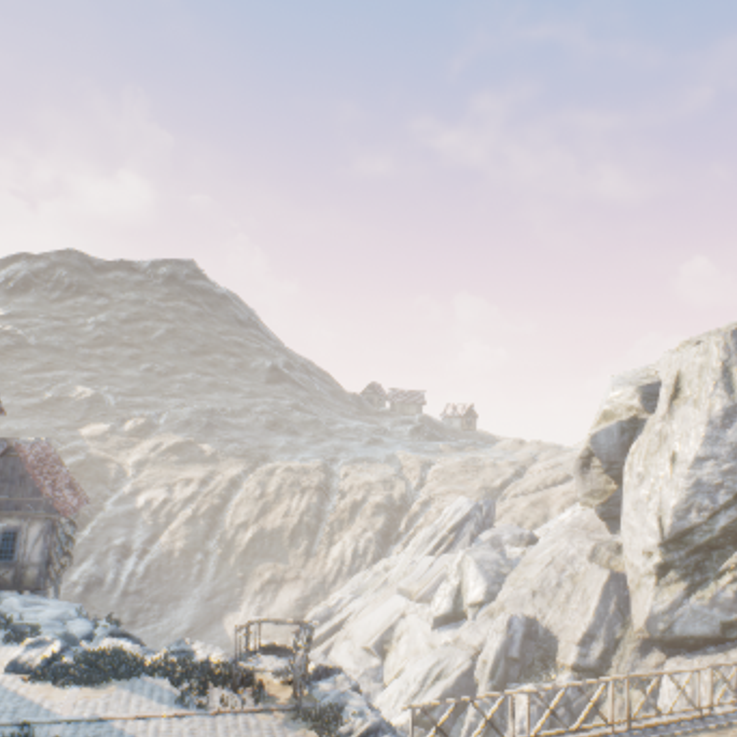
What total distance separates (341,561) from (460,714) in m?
24.6

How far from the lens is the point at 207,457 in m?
79.2

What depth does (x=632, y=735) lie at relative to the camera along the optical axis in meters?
16.8

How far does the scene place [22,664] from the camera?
66.6ft

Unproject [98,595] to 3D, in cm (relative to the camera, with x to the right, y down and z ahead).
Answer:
(-1964, 1658, 5374)

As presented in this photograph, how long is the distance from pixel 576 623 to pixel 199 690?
2229 cm

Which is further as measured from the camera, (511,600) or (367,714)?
(511,600)

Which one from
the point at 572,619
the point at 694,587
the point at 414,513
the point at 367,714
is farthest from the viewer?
the point at 414,513

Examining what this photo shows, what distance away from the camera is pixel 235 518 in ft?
215

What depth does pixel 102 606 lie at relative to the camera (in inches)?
2079

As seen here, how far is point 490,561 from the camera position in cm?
4375

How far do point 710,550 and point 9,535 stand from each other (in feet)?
97.4

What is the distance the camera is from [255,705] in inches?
716

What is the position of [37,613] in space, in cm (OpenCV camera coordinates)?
(-1139, 844, 2561)

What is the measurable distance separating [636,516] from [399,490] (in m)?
38.8

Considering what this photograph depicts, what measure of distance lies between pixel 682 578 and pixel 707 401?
7863mm

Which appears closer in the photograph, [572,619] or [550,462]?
[572,619]

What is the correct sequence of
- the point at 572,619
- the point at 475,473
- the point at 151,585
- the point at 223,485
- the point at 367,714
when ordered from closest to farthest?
the point at 367,714 → the point at 572,619 → the point at 151,585 → the point at 223,485 → the point at 475,473

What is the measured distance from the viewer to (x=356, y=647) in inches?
1811

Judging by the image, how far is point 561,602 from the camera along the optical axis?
37123 mm

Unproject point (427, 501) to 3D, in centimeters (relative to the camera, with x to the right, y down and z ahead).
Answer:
(606, 1272, 6780)

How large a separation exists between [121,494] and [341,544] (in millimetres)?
21859

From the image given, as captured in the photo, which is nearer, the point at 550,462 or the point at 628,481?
the point at 628,481
